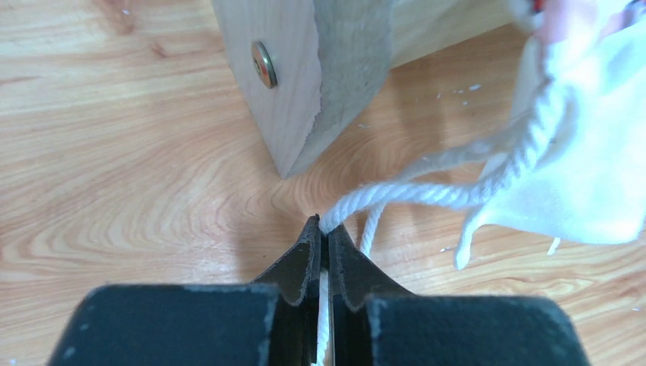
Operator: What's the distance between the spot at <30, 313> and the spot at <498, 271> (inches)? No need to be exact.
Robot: That's roughly 10 inches.
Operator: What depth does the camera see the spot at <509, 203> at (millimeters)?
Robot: I'd say 133 millimeters.
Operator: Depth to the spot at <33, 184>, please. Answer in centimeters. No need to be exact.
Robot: 16 centimeters, roughly.
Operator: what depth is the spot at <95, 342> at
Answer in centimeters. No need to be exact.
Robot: 3 centimeters or so.
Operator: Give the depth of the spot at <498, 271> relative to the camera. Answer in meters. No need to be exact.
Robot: It's 0.20 meters away.
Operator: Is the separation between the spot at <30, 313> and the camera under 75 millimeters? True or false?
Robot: false
